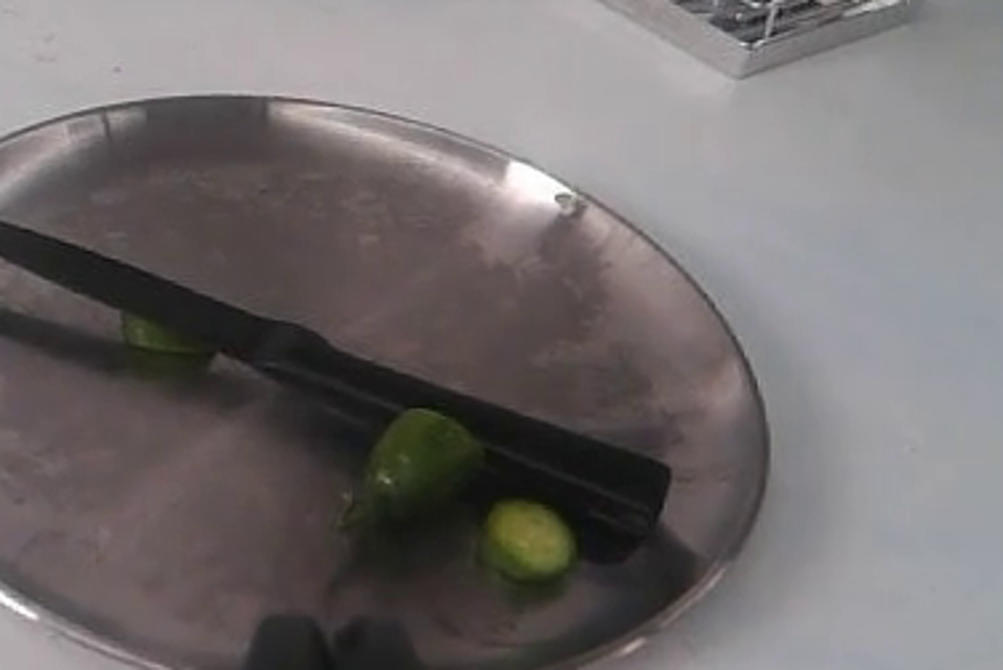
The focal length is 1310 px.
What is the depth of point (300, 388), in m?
0.362
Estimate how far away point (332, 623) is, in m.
0.303
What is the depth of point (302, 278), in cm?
41.6
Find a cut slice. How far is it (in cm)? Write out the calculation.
Location: (529, 543)
Endpoints: (484, 541), (574, 541)
Apparent size = 574 − 484 = 90 px
Real size ≈ 2.3 cm
Depth = focal length × real size ÷ apparent size = 1310 × 2.3 ÷ 90 = 33.5 cm
